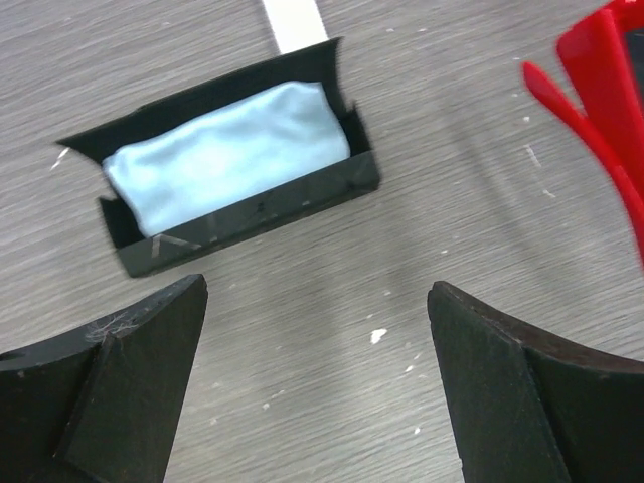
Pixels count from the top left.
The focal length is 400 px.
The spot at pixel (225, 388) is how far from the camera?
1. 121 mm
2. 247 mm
2
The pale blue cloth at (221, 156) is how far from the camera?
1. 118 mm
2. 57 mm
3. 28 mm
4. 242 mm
4
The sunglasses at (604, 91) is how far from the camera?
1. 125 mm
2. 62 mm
1
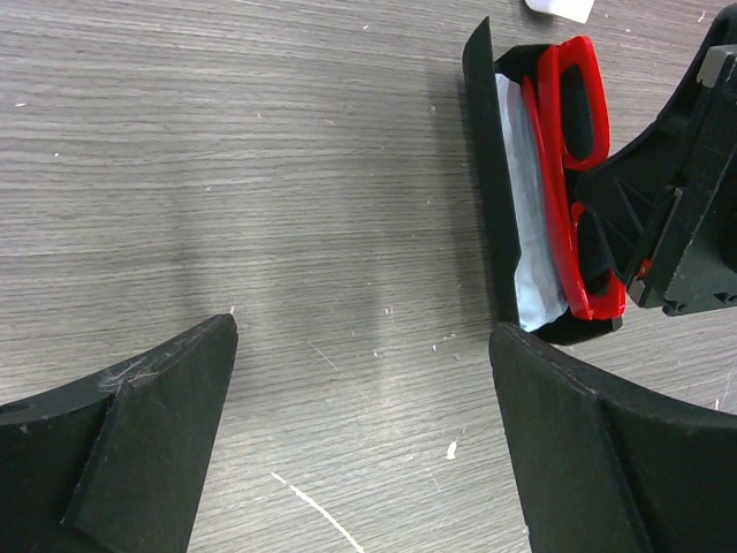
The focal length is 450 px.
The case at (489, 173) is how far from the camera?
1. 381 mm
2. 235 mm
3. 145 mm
2
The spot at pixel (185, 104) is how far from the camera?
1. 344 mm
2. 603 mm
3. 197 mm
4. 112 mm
3
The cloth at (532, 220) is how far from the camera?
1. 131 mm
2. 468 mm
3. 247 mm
3
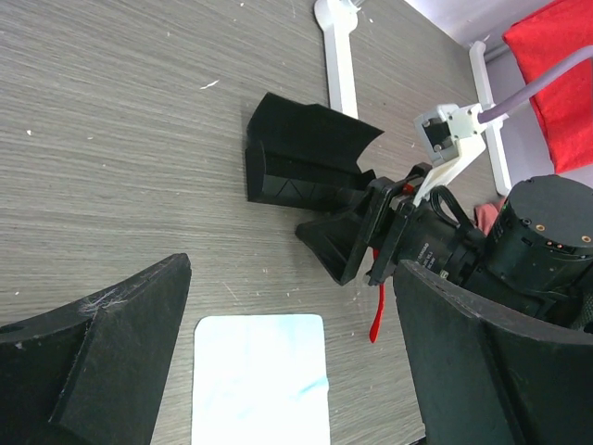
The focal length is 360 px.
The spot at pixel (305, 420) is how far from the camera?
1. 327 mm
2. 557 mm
1
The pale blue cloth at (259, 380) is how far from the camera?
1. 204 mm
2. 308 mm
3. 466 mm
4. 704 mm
2
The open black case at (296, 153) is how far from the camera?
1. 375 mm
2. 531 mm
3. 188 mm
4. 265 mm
1
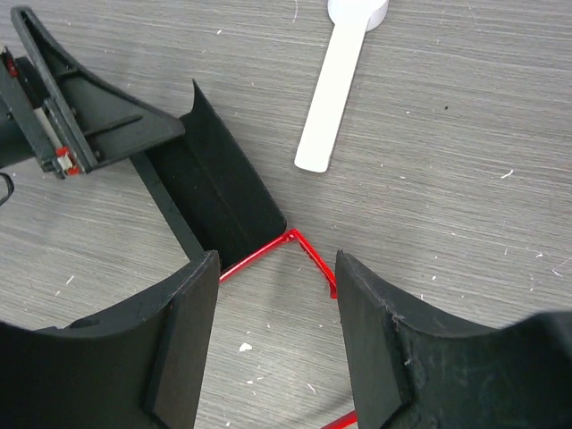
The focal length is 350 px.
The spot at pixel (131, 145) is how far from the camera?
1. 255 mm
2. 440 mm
1
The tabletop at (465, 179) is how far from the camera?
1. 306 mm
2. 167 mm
1
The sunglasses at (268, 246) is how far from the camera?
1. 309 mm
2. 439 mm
1
